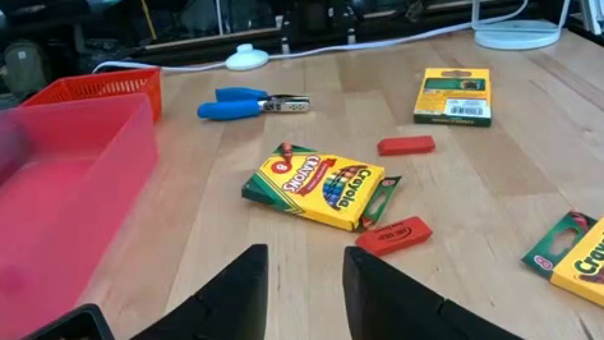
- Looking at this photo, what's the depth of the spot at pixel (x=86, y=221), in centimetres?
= 29.1
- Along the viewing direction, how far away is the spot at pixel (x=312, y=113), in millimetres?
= 498
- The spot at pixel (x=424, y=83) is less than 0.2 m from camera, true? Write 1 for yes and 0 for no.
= 0
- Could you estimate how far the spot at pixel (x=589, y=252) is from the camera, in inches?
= 10.3
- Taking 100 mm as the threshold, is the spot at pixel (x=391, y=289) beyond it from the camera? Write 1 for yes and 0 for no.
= 0
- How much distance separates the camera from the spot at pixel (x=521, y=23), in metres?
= 0.648
